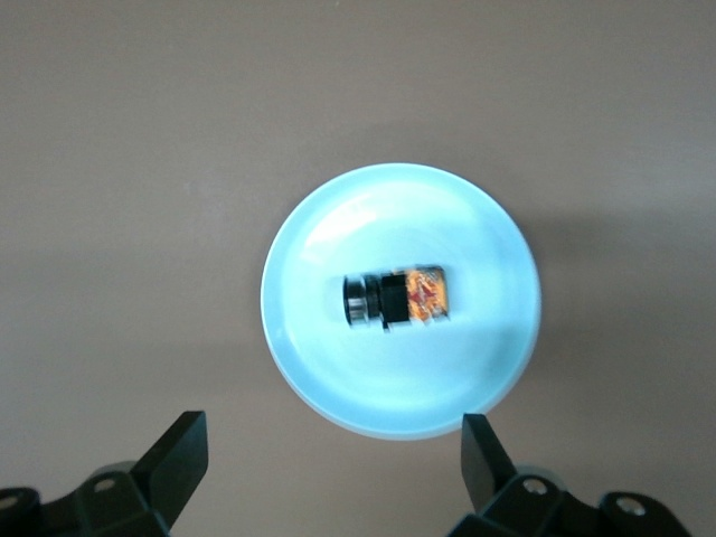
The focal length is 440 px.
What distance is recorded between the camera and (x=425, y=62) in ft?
0.951

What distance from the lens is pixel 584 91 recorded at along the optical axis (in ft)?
0.922

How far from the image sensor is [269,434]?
1.087 feet

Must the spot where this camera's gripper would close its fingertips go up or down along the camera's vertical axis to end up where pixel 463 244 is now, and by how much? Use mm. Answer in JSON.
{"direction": "up", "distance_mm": 82}

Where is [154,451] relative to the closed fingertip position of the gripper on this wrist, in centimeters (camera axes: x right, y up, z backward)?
(-4.8, 1.2, 4.4)

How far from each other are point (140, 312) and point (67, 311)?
6.2 cm

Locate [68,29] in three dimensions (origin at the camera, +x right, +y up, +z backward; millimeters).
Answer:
(-214, 178, -315)

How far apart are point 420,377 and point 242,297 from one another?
0.468ft

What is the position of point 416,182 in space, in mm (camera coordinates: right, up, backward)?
(37, 60, -289)

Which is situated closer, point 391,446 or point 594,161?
point 594,161

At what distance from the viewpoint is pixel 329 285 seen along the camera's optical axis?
1.012 feet

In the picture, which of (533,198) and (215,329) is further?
(215,329)

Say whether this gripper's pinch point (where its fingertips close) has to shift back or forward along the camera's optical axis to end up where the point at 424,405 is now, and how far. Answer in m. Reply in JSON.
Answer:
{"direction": "forward", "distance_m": 0.144}

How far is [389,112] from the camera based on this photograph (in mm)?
296

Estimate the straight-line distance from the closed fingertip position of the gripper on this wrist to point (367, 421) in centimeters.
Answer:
15.2

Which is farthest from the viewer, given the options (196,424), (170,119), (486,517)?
(170,119)

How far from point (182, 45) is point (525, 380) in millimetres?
341

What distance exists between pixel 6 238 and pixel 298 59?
268 mm

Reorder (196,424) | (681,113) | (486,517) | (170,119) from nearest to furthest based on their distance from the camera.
(486,517) → (196,424) → (681,113) → (170,119)

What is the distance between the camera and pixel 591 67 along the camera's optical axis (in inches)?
10.99

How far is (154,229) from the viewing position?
324 mm

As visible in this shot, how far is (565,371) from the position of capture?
11.89 inches

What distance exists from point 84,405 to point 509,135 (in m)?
0.383

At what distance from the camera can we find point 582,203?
289 mm

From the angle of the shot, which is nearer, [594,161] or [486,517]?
[486,517]

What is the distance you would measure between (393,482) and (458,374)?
99 mm

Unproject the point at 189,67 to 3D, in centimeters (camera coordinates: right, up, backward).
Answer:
(-12.3, 14.7, -30.8)
